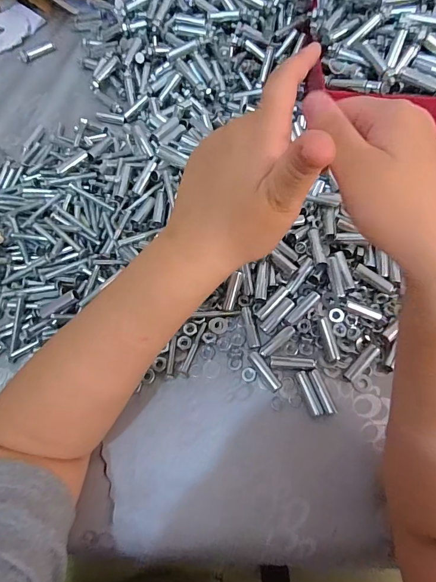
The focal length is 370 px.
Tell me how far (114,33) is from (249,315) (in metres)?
0.466

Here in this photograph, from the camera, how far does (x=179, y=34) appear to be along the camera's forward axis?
470 millimetres

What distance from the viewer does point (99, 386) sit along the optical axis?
237 millimetres

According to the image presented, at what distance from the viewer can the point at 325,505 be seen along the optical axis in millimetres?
292

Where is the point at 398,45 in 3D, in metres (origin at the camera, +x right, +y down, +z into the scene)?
(0.184, -0.251, 0.373)

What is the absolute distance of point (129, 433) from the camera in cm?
31.1

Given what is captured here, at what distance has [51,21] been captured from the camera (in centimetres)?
55.3

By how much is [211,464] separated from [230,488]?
0.93 inches

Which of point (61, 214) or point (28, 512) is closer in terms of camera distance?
point (28, 512)

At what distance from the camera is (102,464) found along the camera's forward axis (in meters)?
0.300

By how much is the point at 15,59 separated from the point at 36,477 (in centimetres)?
56.3

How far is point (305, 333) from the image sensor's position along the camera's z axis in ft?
1.135

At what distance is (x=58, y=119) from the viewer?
0.470 m

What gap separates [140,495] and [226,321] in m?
0.162

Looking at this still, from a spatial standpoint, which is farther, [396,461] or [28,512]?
[396,461]

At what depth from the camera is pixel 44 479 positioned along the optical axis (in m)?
0.230

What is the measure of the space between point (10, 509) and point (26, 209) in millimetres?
283

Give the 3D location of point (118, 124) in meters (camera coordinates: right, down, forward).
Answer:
(-0.126, -0.212, 0.463)

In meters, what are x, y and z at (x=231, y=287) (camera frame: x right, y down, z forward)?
(0.013, -0.004, 0.343)

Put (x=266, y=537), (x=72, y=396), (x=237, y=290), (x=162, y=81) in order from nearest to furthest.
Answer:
(x=72, y=396)
(x=266, y=537)
(x=237, y=290)
(x=162, y=81)

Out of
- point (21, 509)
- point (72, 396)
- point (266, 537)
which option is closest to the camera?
point (21, 509)

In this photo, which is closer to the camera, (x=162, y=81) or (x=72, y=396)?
(x=72, y=396)

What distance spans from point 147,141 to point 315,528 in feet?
1.338
